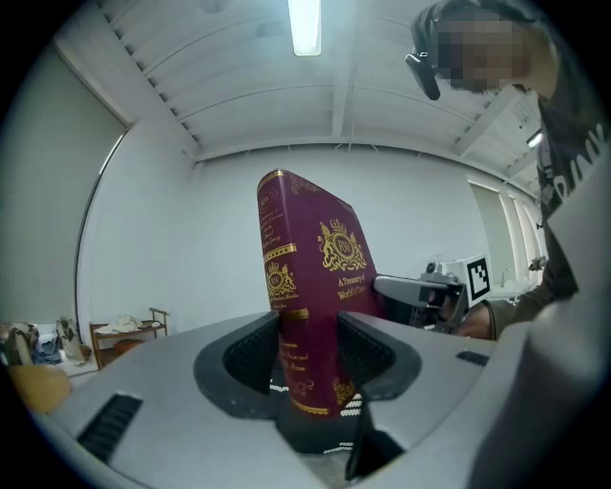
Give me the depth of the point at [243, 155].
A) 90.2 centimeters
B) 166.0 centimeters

B) 166.0 centimeters

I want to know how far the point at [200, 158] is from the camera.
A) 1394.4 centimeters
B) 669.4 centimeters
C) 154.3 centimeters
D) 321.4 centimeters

C) 154.3 centimeters

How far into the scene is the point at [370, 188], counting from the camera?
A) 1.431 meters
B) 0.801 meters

A) 1.431 meters

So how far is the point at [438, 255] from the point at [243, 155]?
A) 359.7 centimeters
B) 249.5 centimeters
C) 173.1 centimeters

B) 249.5 centimeters

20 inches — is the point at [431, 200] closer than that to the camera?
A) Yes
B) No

B) No

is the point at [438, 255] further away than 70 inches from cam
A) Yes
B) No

B) No

